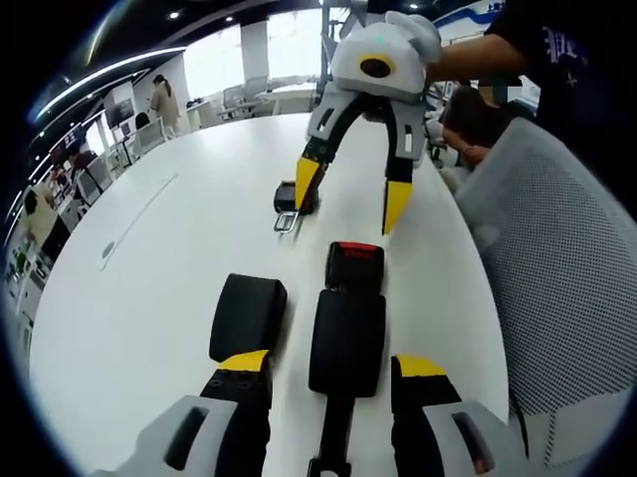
Query: Say the depth of the spot at x=308, y=398. Give it in inches. A rough figure will do. Spell it out.
Result: Five inches.
Query: In terms of distance from the camera, does the spot at x=363, y=409 exceed the spot at x=288, y=304?
Result: No.
Query: is the spot at x=368, y=126 closer than 14 inches to the camera
Result: No.
Query: Check which of the spot at x=394, y=278 and the spot at x=290, y=179 is farther from the camera.
Result: The spot at x=290, y=179.
Query: Range to the spot at x=213, y=232? Give it in inches. A rough figure will do. Spell it out.
Result: Ten inches.
Query: Roughly how far is the spot at x=213, y=232 from the spot at x=394, y=278 in the actual scene? Give it in inches. A rough figure will do. Spell it out.
Result: Nine inches.
